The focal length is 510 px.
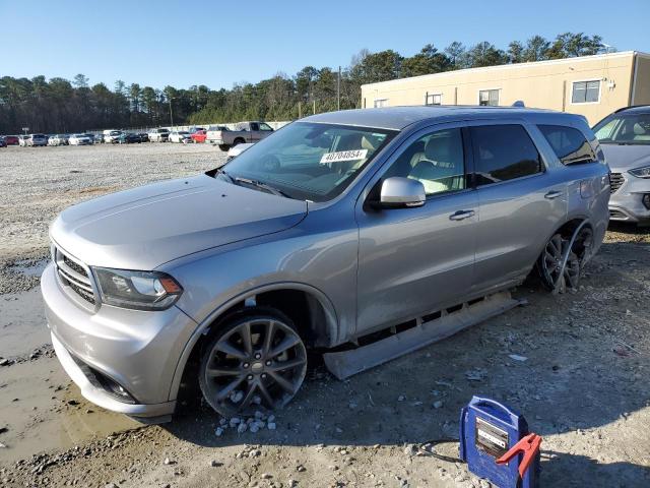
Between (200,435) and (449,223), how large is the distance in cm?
216

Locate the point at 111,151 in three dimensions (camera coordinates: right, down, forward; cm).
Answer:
(-1706, -733, 4084)

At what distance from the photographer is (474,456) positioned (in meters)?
2.55

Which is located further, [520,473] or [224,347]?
[224,347]

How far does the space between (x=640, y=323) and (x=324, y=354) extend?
9.43 feet

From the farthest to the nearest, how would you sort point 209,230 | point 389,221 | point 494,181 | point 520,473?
point 494,181 > point 389,221 > point 209,230 > point 520,473

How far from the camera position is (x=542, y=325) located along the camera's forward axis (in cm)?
441

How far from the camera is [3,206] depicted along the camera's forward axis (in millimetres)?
11031

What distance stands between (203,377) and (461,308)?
94.1 inches

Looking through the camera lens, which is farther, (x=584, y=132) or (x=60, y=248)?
(x=584, y=132)

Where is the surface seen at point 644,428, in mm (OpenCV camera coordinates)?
(1866, 1077, 2990)

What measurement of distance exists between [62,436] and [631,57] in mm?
35014

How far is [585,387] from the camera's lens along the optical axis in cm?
343

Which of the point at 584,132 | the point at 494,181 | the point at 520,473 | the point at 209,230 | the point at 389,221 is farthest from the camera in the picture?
the point at 584,132

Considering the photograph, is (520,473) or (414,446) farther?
(414,446)

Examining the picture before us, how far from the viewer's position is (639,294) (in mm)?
5113

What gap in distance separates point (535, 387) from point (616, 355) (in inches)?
36.9

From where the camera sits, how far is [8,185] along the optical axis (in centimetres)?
1572

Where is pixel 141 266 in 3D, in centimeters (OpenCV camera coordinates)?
(-92, 11, 257)

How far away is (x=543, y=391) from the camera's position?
11.1 ft

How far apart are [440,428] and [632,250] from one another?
5.08 metres

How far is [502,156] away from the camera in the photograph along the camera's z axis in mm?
4227

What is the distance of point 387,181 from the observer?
3199 mm
